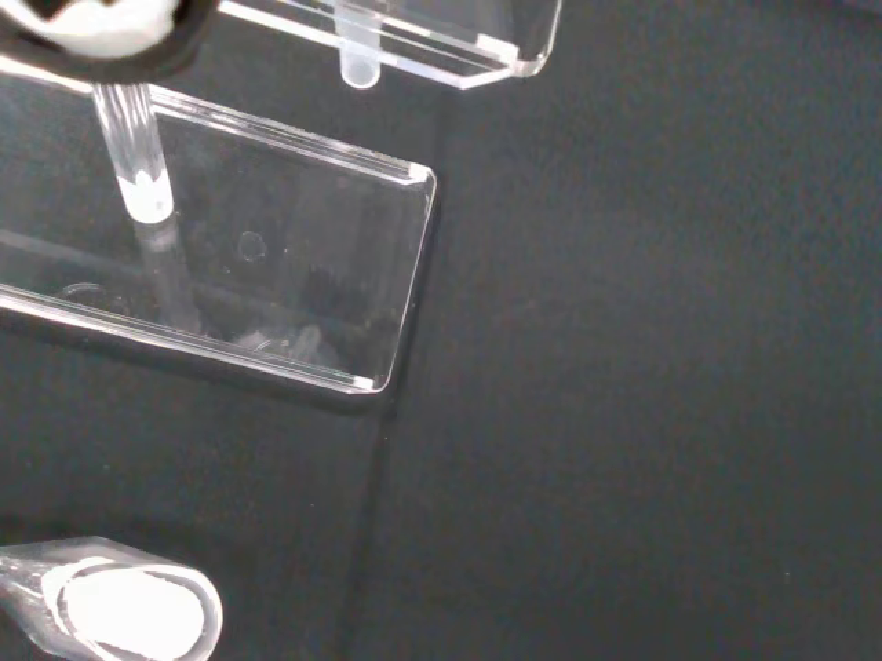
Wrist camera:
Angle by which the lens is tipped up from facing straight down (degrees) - 22 degrees
